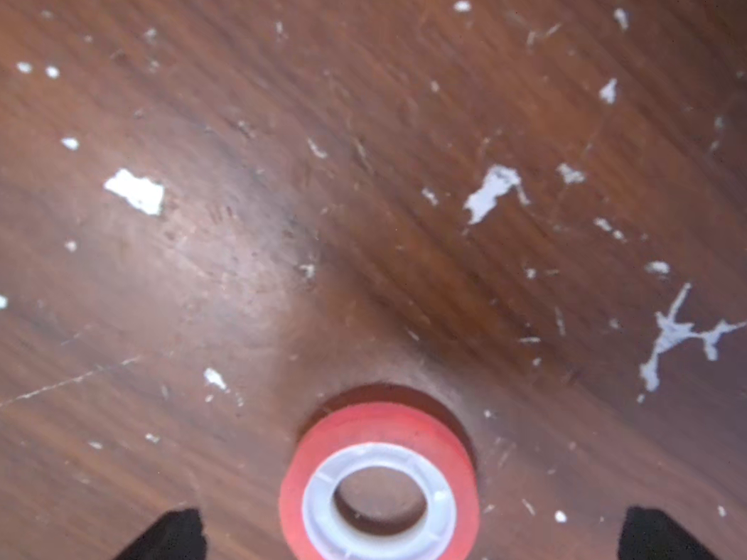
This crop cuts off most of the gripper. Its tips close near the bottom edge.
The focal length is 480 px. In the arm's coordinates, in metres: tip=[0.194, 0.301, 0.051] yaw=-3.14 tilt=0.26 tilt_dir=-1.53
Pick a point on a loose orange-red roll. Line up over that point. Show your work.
Loose orange-red roll: at (379, 500)
Where the gripper would land: (416, 459)
Gap right in the picture ≈ -0.010 m
Gap up in the picture ≈ -0.016 m
Picture right, in the arm's axes = (cos(yaw), sin(yaw)) = (cos(-3.14), sin(-3.14)) = (-1.000, -0.002)
Picture up, in the arm's axes = (-sin(yaw), cos(yaw)) = (0.002, -1.000)
Move = gap right × picture right + gap up × picture up = -0.010 × (-1.000, -0.002) + (-0.016) × (0.002, -1.000) = (0.010, 0.016) m
Goal = tip + move = (0.194, 0.301) + (0.010, 0.016) = (0.204, 0.317) m
Distance to move = √(0.010² + 0.016²) = 0.019 m
Lined up to begin with (within 0.02 m)? 0.019 < 0.02, so yes
